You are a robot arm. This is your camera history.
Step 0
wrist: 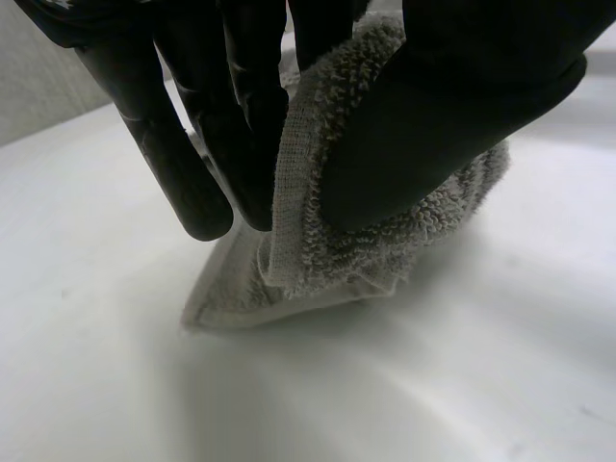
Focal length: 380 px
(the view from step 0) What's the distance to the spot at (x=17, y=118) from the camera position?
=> approximately 23.9 inches
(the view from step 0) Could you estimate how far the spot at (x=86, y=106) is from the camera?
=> approximately 26.1 inches
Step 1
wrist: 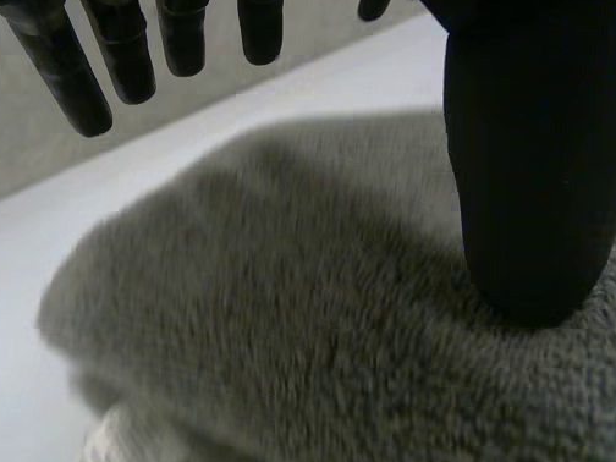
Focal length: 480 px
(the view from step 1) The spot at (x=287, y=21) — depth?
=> approximately 28.6 inches
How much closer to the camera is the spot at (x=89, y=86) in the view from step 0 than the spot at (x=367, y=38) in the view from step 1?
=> 5.6 inches
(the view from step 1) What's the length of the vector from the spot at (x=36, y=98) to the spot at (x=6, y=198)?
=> approximately 5.2 inches
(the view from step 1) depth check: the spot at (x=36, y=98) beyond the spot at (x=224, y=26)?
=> no
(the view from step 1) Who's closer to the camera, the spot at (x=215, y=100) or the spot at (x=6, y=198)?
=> the spot at (x=6, y=198)
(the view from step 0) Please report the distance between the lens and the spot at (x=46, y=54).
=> approximately 23.7 inches
